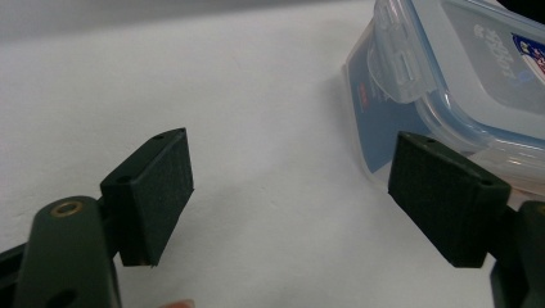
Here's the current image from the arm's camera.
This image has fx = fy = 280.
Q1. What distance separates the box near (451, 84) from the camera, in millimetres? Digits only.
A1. 107

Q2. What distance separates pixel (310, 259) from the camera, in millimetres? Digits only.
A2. 130

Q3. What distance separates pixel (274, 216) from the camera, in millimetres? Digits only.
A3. 136

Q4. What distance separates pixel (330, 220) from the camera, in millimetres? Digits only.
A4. 145

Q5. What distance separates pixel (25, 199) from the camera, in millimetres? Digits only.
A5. 105

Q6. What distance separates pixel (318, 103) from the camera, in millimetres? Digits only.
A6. 189

